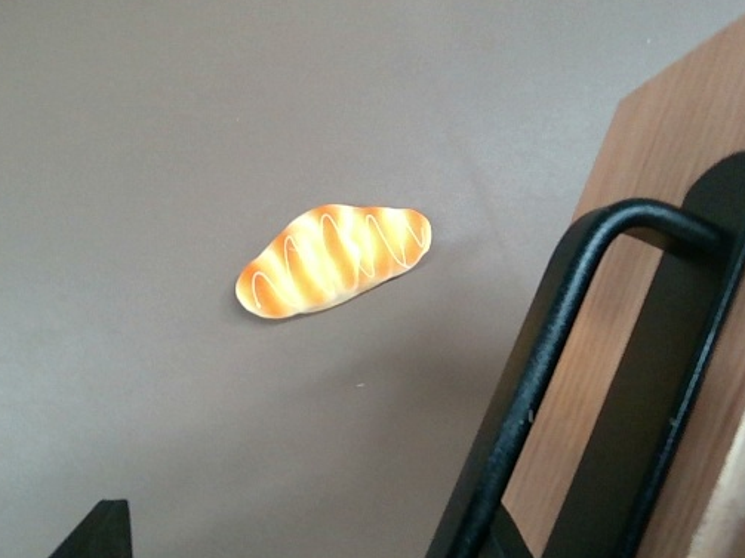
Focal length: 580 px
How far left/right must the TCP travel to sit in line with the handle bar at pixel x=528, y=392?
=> 0.05 meters right.
